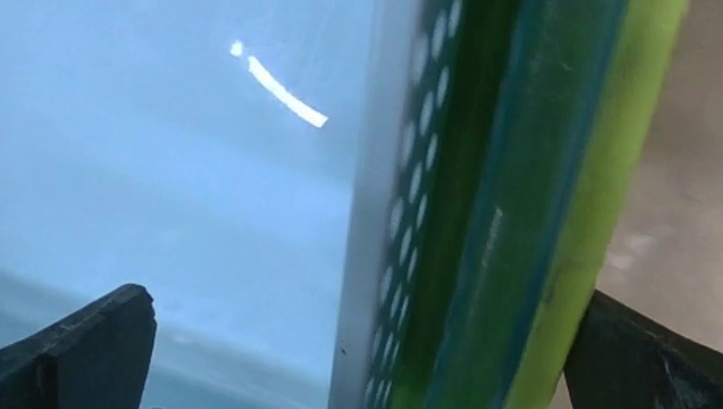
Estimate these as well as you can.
Of the spot at pixel (596, 297) and the spot at pixel (367, 244), which sits deeper in the scene?
(A) the spot at pixel (596, 297)
(B) the spot at pixel (367, 244)
A
Who's farther from the camera here, the spot at pixel (246, 387) or the spot at pixel (695, 301)?
(A) the spot at pixel (695, 301)
(B) the spot at pixel (246, 387)
B
Find the distance between the spot at pixel (35, 64) and the camera.
(A) 22.0 centimetres
(B) 42.4 centimetres
(C) 81.9 centimetres
A
